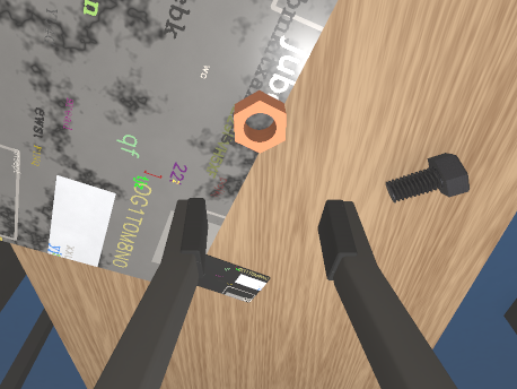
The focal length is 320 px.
1. How far ahead of the fingertips is the bolt, measured along the gripper's pointing direction, in meters? Digits only.
0.095
2. In gripper-forward terms, how far away is the nut from the tips, in meters? Digits only.
0.113
3. For the card, what's the left/right correction for the gripper, in meters? Digits only. Positive means right.
-0.017
4. Does the spot at <360, 347> lie closer than 1 m to the tips of the claw?
yes
5. How far must the end effector move forward until its tips are level with the card, in meters? Digits only.
0.081
6. From the jaws, how far left or right is the bolt, in meters? Digits only. Count right as positive.
+0.147
7. How far is the spot at <62, 206> from where the fingertips are, in meters? Digits only.
0.260
